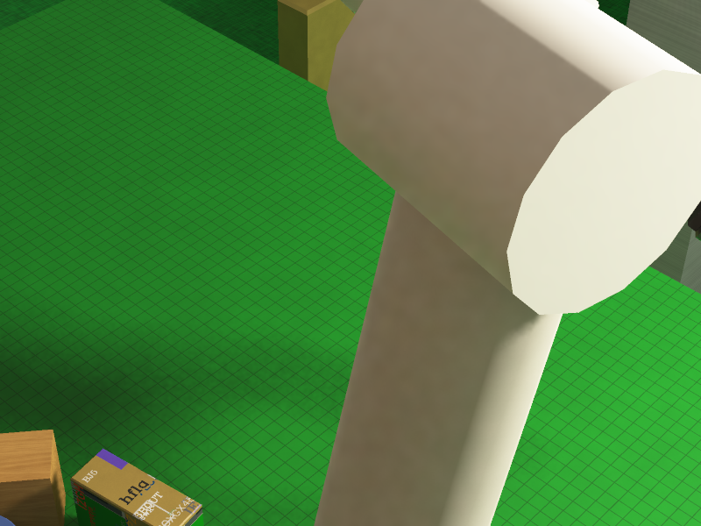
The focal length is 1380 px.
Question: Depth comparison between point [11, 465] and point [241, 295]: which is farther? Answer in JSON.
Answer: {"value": "point [241, 295]"}

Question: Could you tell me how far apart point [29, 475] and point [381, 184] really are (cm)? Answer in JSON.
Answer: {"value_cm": 44.1}

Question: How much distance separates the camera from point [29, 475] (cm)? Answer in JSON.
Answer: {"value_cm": 84.1}

